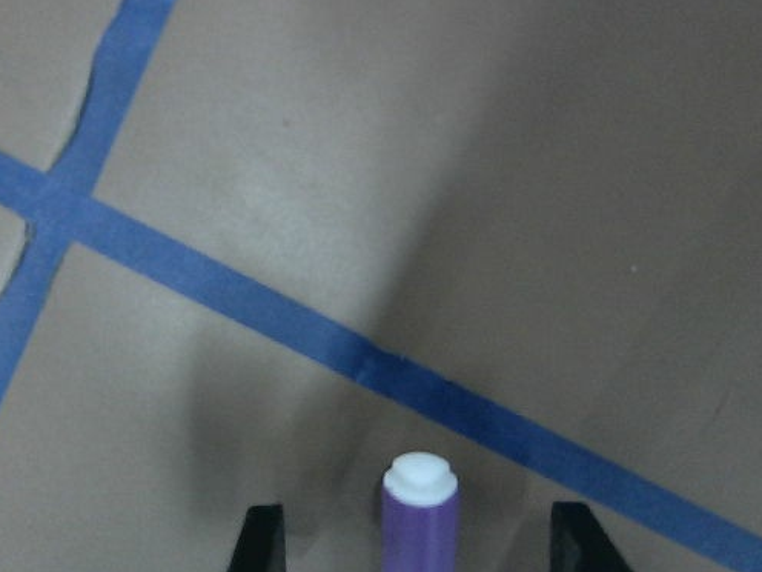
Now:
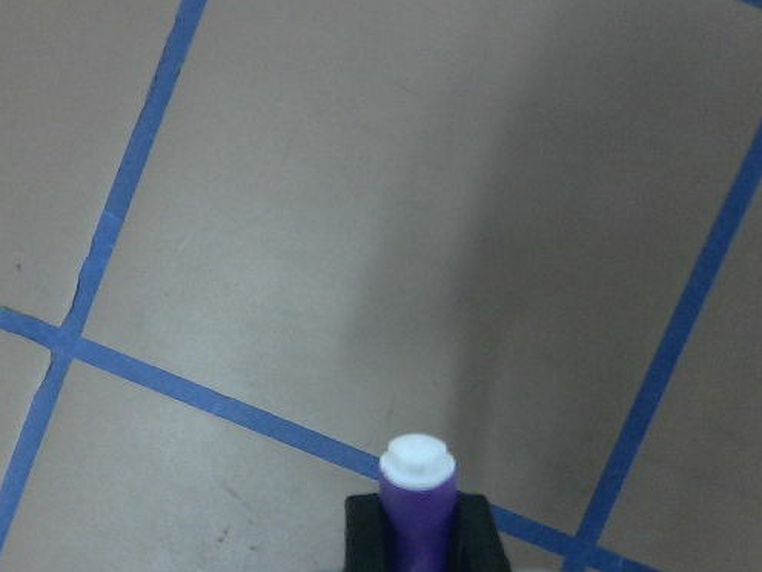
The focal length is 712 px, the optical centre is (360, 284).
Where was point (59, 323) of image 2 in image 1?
[45, 164]
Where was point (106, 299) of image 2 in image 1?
[152, 120]
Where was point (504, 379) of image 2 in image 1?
out of view
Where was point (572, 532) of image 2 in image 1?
out of view
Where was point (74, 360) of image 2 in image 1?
[75, 246]
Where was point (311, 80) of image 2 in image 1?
out of view
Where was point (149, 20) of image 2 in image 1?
out of view
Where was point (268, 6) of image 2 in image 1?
out of view
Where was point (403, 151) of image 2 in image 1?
out of view
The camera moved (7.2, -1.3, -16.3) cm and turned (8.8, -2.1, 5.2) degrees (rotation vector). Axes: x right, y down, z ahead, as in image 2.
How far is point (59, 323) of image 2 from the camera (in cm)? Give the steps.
Match in image 1: (45, 164)
Lens distortion: small
Without the rotation = (45, 164) rotated by (-8.8, 2.1, -5.2) degrees = (75, 302)
Shift in y = 302 - 323 = -21 px
Pixels from centre = 302 - 284 = 18 px
Depth = (focal length · move down - pixels from centre · move ahead) / shift = (712 · (-1.3) - 18 · (-16.3)) / (-21) = (-925.6 - (-293.4)) / (-21) = -632.2 / (-21) = 30.1 cm
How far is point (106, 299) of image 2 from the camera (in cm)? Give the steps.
Match in image 1: (152, 120)
Lens distortion: small
Without the rotation = (152, 120) rotated by (-8.8, 2.1, -5.2) degrees = (175, 251)
Shift in x = 175 - 106 = 69 px
Pixels from centre = 175 - 360 = -185 px
Depth = (focal length · move right - pixels from centre · move ahead) / shift = (712 · 7.2 - (-185) · (-16.3)) / 69 = (5126.4 - 3015.5) / 69 = 2110.9 / 69 = 30.6 cm
